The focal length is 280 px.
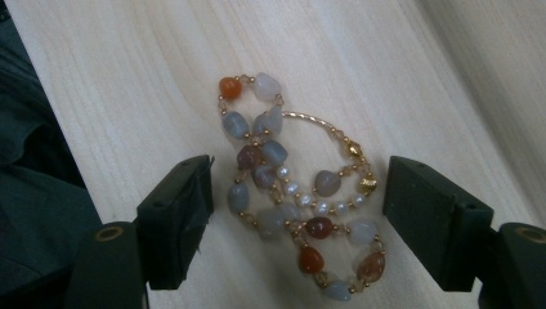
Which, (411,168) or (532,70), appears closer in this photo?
(411,168)

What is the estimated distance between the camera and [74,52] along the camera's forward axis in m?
0.111

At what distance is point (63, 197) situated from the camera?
7.00 inches

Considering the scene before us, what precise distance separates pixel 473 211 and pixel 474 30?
84mm

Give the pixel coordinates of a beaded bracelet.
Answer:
(294, 193)

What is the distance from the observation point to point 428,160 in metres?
0.106

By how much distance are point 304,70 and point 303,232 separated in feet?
0.204

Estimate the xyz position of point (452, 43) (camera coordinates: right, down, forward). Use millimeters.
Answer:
(70, -43, 108)

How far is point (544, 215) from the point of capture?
0.104m

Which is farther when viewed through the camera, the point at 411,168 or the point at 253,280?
the point at 253,280

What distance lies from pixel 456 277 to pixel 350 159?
5.1 cm

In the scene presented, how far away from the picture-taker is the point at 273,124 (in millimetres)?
107

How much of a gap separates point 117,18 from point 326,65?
0.280ft

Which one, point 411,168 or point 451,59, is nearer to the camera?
point 411,168

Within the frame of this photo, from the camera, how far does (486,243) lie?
2.46 inches

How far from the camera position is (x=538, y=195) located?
0.341 ft

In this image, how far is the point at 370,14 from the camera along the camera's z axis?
0.358 ft

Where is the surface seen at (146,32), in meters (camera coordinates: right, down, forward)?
(-0.050, -0.048, 0.111)
